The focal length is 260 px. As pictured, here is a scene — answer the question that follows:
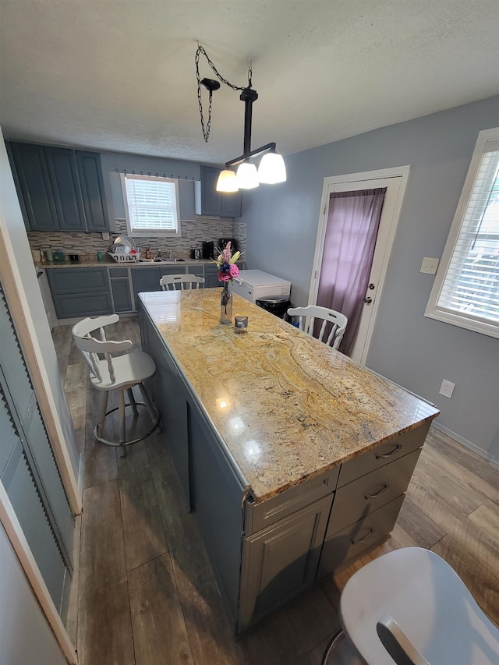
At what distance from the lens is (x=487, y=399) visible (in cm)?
192

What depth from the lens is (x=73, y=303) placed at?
3900mm

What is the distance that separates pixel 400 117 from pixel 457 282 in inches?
54.7

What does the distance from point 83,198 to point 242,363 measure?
398 cm

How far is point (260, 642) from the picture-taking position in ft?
3.44

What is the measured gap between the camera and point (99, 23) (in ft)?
4.09

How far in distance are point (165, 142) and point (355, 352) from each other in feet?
10.6

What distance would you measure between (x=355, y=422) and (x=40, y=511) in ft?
3.94

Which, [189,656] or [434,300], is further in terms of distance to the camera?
[434,300]

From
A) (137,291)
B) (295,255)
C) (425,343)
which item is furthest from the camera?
(137,291)

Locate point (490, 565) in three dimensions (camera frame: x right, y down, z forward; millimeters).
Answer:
(1208, 1171, 1331)

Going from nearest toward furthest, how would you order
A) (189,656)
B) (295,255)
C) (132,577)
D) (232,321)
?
(189,656), (132,577), (232,321), (295,255)

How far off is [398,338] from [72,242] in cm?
464

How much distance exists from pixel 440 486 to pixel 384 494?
93cm

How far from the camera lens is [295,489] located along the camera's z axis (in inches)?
32.5

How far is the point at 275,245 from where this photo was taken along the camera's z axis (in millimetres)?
3961

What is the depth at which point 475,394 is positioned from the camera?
1974 millimetres

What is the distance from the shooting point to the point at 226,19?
1.18m

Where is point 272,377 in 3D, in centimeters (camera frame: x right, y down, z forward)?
(11, 21, 124)

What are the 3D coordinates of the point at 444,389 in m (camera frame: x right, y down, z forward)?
(1.59, 0.46, 2.15)

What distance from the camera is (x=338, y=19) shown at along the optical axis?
1.18m

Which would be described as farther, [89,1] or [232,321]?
[232,321]

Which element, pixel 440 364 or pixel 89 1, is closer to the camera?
pixel 89 1
